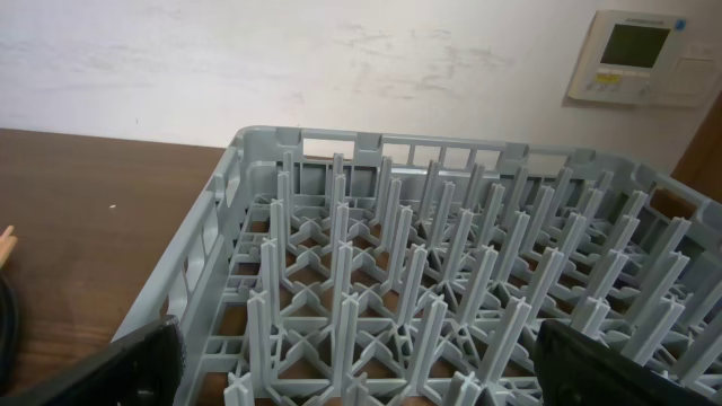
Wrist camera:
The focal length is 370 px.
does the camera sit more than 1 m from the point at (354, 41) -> Nope.
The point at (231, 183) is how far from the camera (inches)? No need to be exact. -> 14
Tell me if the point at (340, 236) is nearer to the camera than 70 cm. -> Yep.
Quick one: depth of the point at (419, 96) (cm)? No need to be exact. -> 58
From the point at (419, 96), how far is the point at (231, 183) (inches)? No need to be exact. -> 14
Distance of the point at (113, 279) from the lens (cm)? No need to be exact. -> 34
